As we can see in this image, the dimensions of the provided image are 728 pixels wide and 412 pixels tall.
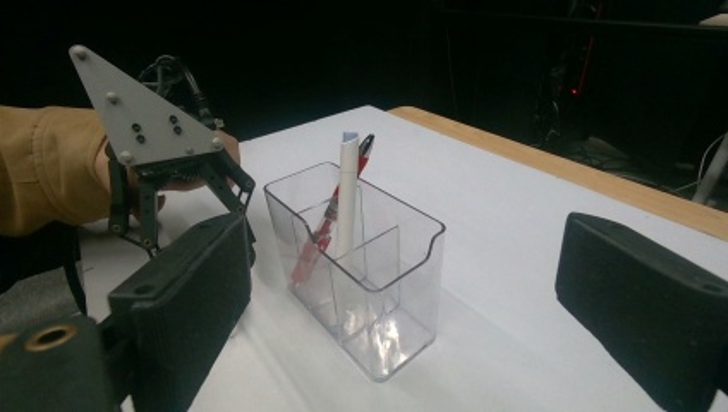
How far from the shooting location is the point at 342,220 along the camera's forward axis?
26.7cm

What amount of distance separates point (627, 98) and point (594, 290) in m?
2.093

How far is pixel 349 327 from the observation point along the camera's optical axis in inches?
9.50

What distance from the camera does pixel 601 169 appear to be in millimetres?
1845

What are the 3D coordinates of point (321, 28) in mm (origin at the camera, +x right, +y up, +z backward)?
(-138, 586, -1227)

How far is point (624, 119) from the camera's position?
177.5cm

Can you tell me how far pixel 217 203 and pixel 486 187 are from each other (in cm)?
33.3

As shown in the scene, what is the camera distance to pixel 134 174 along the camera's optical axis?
28.0 centimetres

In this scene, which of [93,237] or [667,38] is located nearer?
[93,237]

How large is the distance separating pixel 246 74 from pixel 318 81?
26.3 centimetres

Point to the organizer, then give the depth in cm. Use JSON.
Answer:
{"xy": [404, 330], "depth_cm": 23.8}

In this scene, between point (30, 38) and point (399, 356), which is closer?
point (399, 356)

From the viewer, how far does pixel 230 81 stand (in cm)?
110.2

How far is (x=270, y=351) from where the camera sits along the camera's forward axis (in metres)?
0.275

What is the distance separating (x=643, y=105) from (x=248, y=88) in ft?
5.558

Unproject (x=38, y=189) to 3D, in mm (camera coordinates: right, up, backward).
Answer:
(-292, 14, -333)

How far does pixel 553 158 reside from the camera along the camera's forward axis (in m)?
0.563

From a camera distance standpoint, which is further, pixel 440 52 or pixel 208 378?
pixel 440 52
